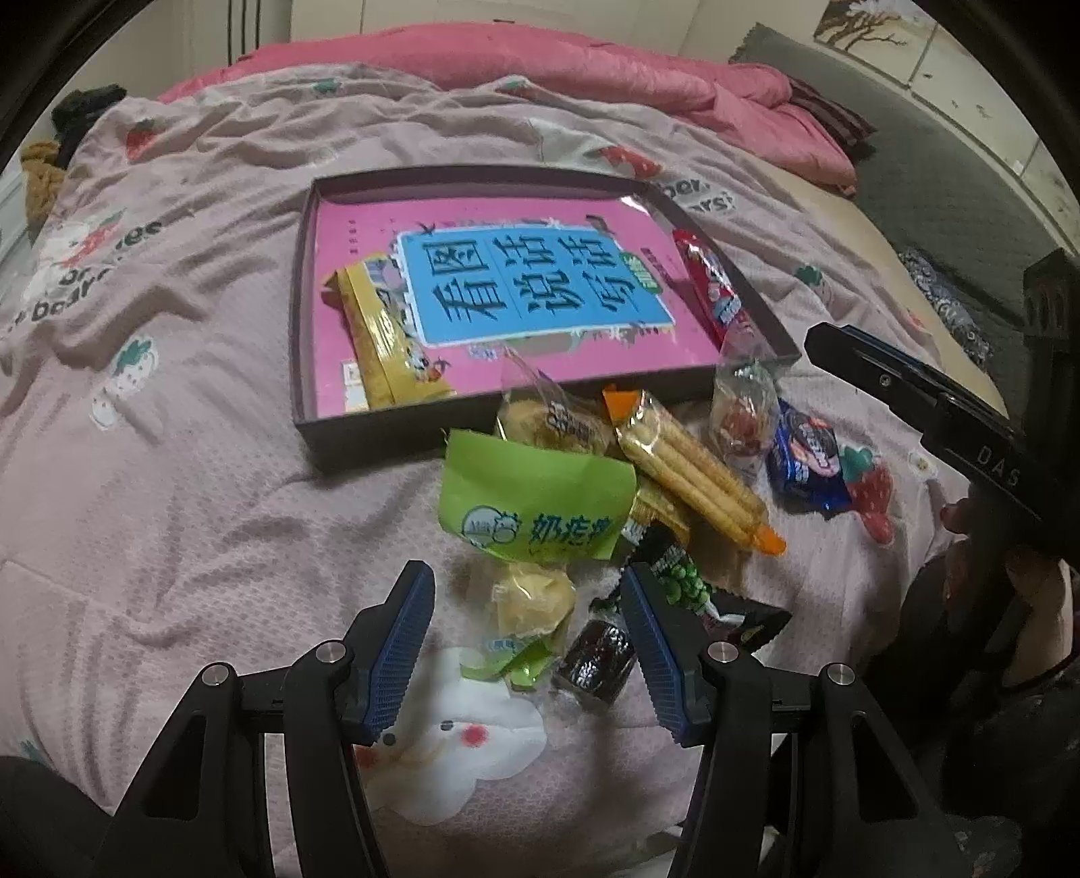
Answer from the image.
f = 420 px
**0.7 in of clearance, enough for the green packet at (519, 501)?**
nope

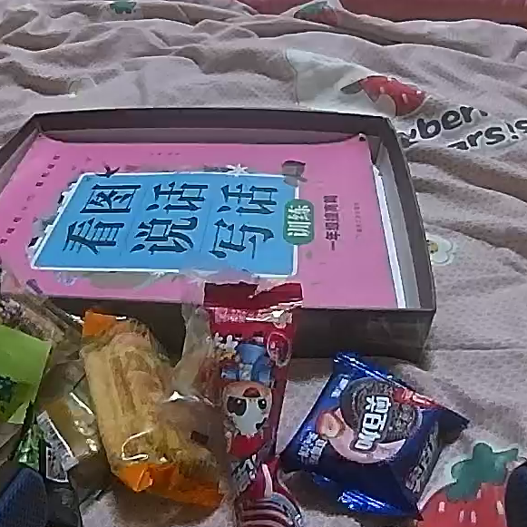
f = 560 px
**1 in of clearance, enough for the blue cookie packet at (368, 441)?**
nope

